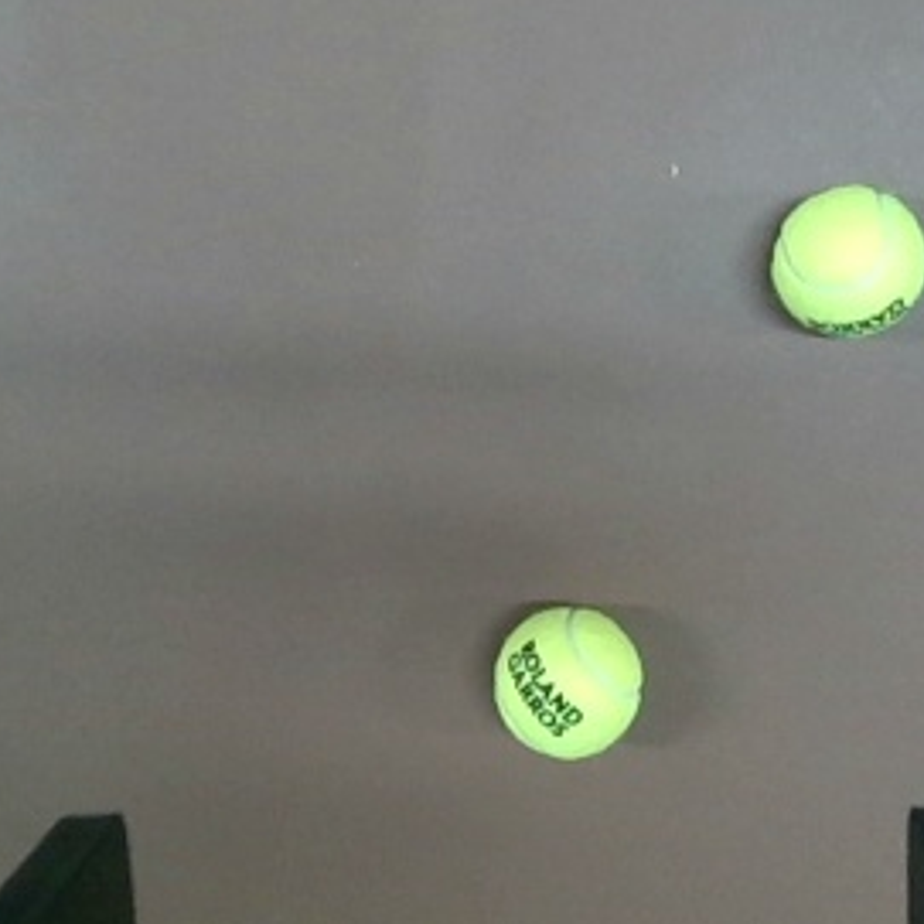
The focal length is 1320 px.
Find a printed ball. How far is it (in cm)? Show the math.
Position in the image: (571, 680)
Edges: (514, 736), (623, 627)
Size in pixels = sqrt((623 - 514)^2 + (736 - 627)^2) = 154 px
Real size: about 6.9 cm
Depth = focal length * real size / size in pixels = 1320 * 6.9 / 154 = 59.1 cm
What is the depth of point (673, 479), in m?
0.637
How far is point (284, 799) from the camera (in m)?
0.662
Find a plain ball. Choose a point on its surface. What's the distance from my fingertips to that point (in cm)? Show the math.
Where the fingertips would meet: at (520, 833), depth: about 16.4 cm
Plain ball: at (847, 260), depth: about 56.6 cm
Ahead = object depth - fingertip depth = 56.6 - 16.4 = 40.2 cm
Right of the fingertips: about 11.3 cm
Down from the fingertips: about -9.9 cm
Straight-line distance = sqrt(ahead^2 + right^2 + down^2) = sqrt(40.2^2 + 11.3^2 + (-9.9)^2) = 42.9 cm
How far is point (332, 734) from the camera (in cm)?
65.8
